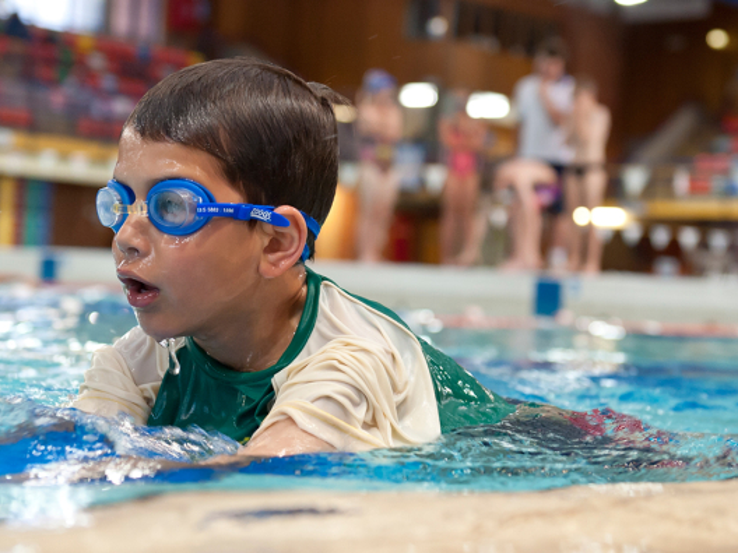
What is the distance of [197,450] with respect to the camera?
1.44 metres

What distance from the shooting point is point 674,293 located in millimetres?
7831

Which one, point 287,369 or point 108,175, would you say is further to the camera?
point 108,175

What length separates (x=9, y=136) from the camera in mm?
14260

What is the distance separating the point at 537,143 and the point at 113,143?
27.3ft

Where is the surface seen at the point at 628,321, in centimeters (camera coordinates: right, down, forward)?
(161, 28, 634)

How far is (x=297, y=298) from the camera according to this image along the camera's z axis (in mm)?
1661

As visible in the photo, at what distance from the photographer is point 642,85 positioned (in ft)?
74.2

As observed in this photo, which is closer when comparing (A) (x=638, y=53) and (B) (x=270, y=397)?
(B) (x=270, y=397)

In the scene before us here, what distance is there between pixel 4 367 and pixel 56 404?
0.98 metres

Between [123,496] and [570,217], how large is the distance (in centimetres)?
784

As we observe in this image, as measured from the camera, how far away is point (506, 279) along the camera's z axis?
7765 mm

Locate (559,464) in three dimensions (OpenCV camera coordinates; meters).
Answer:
(0.28, 0.28, 1.51)

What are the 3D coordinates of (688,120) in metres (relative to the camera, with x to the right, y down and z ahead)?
(6.88, -3.36, 22.01)

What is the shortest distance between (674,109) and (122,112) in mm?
12809

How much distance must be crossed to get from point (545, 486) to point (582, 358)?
297 centimetres

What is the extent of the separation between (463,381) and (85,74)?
1543 centimetres

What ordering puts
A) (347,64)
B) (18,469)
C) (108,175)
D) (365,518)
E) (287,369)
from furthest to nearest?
(347,64) > (108,175) > (287,369) > (18,469) > (365,518)

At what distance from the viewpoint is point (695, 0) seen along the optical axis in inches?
745

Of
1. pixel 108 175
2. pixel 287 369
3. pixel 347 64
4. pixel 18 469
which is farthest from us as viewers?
pixel 347 64

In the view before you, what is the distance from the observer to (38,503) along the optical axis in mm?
996

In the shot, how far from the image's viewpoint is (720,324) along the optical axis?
6661 mm

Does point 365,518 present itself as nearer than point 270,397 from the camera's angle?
Yes
